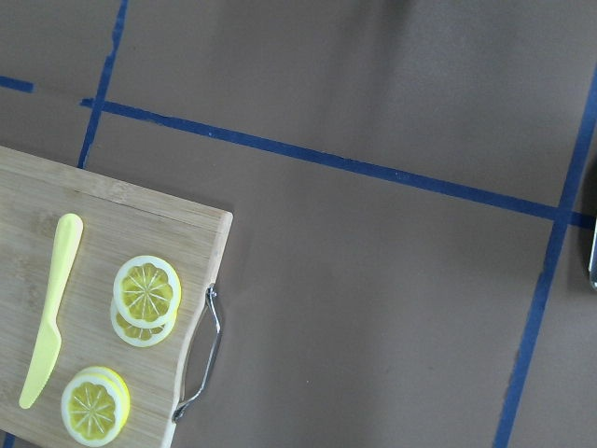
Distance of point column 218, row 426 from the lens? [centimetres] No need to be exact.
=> Roughly 36 centimetres.
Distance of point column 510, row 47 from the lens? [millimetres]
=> Looks like 333 millimetres.
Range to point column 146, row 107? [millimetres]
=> Estimated at 387 millimetres.
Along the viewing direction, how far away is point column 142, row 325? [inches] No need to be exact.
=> The camera is 14 inches from point column 142, row 325.
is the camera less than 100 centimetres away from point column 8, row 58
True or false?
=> true
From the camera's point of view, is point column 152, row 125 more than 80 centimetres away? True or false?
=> false
